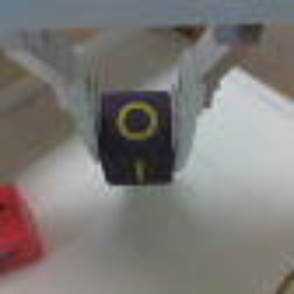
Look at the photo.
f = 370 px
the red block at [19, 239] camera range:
18.9 centimetres
